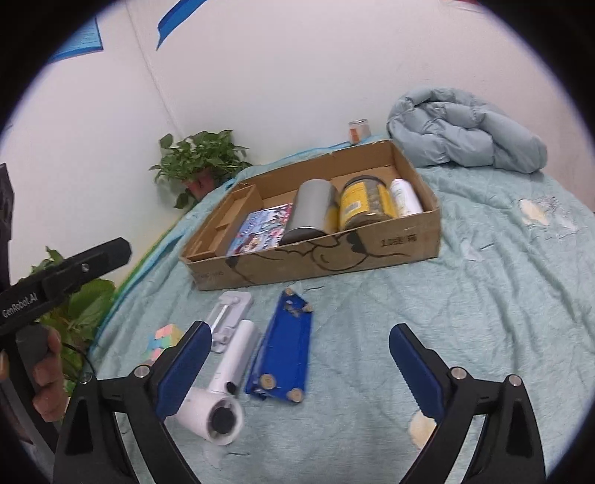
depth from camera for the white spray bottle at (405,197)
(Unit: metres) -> 0.322m.
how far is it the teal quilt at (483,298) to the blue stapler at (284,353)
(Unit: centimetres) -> 23.6cm.
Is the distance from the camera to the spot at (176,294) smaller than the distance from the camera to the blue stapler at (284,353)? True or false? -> False.
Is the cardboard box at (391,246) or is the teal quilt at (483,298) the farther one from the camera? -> The cardboard box.
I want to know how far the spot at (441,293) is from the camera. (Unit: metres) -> 0.232m.
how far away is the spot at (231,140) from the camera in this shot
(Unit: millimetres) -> 1012mm.
